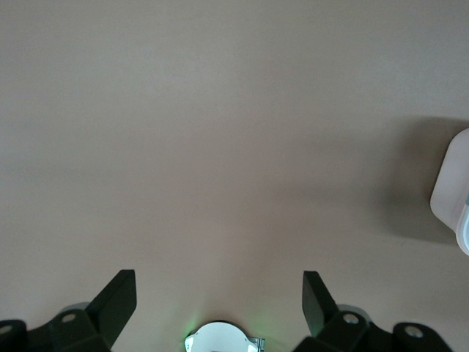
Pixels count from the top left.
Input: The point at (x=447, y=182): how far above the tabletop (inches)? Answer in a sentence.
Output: It's 2 in up.
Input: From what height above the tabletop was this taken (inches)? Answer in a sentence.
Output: It's 23 in up.
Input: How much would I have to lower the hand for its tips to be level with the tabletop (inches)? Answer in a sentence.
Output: I'd estimate 18 in.
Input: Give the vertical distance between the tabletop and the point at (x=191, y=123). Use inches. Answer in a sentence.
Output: It's 0 in up.
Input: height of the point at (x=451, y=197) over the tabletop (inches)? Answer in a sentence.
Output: Its height is 3 in.
